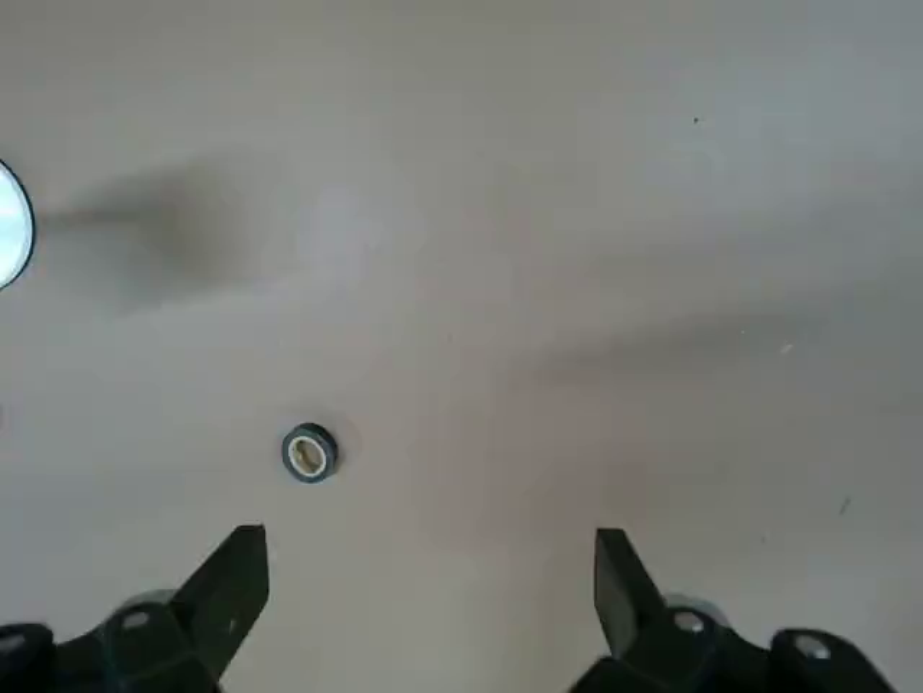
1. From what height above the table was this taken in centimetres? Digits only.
51.4
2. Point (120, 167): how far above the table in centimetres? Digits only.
0.0
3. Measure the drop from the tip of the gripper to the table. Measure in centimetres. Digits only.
37.1
